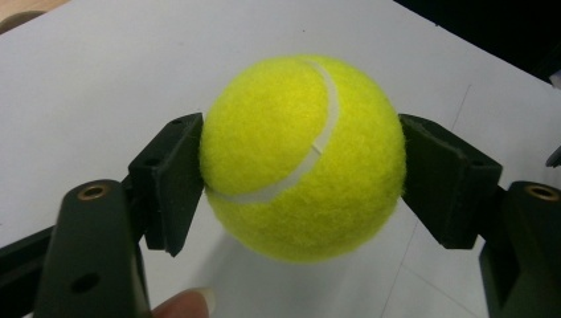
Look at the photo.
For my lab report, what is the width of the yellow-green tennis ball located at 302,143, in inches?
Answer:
About 2.6 inches.
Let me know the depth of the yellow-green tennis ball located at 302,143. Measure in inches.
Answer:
About 3.1 inches.
